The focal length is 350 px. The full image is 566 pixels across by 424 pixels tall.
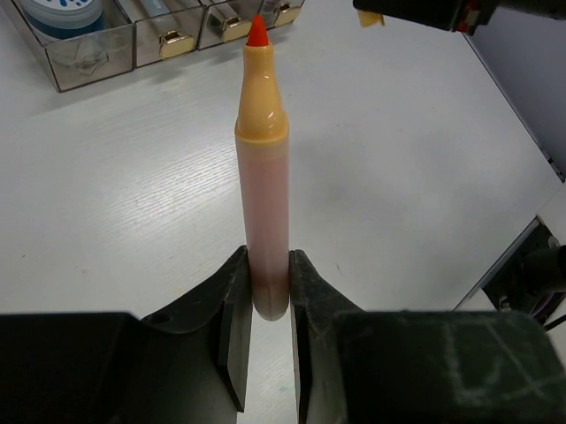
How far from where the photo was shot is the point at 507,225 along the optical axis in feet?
1.747

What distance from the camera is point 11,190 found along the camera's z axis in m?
0.287

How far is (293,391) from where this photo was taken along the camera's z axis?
5.0cm

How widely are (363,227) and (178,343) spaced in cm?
39.6

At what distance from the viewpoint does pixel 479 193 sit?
528 mm

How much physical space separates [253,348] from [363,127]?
42.6 cm

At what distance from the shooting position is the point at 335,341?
0.109ft

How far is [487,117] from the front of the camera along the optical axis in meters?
0.595

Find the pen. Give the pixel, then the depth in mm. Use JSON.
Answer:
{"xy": [263, 177], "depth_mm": 89}

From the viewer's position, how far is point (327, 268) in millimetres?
386

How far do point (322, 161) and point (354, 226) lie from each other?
8.9 cm

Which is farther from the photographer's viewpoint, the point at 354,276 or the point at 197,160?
the point at 354,276

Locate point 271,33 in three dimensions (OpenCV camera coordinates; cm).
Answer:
(-1.8, -24.3, 45.4)

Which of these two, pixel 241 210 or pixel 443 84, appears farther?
pixel 443 84

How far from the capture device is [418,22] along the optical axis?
252mm

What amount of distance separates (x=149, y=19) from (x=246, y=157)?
0.301m

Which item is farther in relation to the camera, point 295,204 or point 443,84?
point 443,84

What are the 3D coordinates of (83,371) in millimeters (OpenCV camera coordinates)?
(-18, 14, 31)
